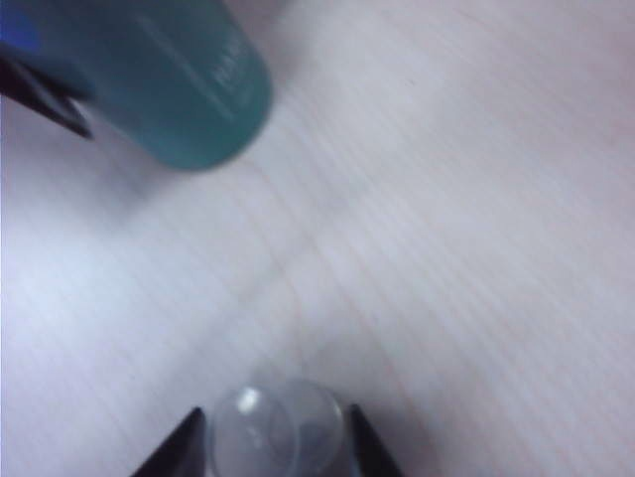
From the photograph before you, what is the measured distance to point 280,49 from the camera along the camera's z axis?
0.145m

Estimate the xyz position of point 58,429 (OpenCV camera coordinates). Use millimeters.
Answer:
(-77, 56, 132)

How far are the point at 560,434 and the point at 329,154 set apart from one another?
8.8 cm

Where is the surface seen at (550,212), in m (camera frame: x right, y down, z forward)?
(0.054, -0.006, 0.108)

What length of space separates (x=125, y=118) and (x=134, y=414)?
80 millimetres

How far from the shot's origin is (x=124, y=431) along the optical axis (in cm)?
12.5

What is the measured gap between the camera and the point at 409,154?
0.402 ft

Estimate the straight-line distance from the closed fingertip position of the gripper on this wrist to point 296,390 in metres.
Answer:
0.019

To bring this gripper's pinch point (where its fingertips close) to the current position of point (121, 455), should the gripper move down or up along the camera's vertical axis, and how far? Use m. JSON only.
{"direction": "down", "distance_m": 0.022}

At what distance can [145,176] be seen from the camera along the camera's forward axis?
0.147m

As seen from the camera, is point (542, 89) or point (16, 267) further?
point (16, 267)

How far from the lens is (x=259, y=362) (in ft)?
0.392

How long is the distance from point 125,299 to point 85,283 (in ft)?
0.054

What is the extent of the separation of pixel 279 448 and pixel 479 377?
0.052m

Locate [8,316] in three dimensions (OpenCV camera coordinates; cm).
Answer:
(-10.3, 2.6, 14.8)

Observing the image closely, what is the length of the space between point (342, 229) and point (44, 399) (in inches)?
4.08

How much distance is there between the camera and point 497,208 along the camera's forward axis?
11.2 centimetres

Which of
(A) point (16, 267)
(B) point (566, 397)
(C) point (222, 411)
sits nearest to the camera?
(B) point (566, 397)

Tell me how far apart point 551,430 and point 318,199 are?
0.256 feet

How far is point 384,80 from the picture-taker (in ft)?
0.429

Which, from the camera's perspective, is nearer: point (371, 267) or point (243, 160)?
point (371, 267)

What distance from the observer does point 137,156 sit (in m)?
0.150

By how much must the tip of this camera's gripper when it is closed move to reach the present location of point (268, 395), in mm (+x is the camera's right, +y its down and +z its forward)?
(-5, 3, 21)

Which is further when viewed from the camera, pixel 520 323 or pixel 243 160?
pixel 243 160

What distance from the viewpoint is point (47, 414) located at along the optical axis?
13.4 centimetres

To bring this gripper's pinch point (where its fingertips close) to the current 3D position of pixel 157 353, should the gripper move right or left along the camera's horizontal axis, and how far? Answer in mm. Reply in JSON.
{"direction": "left", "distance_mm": 38}

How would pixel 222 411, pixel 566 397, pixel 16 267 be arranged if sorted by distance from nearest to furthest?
1. pixel 566 397
2. pixel 222 411
3. pixel 16 267
